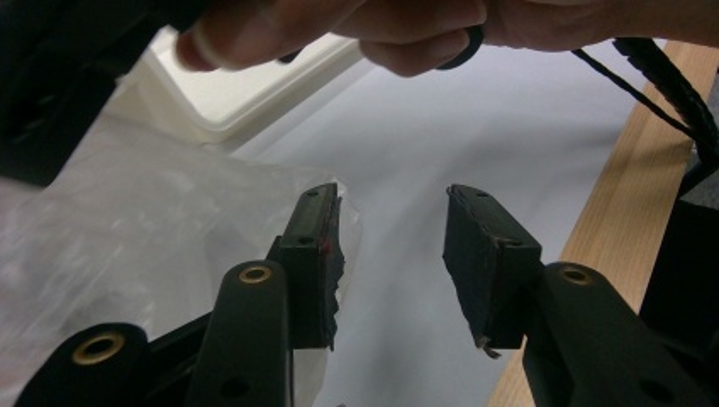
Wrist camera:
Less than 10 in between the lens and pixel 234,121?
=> yep
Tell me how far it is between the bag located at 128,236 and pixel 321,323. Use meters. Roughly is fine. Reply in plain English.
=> The bag located at 128,236 and pixel 321,323 are 0.16 m apart.
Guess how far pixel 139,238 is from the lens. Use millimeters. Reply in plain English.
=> From the lens, pixel 139,238 is about 193 mm away.
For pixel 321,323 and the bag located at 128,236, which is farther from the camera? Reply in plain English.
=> Of pixel 321,323 and the bag located at 128,236, the one farther from the camera is the bag located at 128,236.
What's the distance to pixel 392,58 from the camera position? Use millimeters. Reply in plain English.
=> The z-distance from the camera to pixel 392,58 is 121 mm.
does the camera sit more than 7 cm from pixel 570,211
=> yep
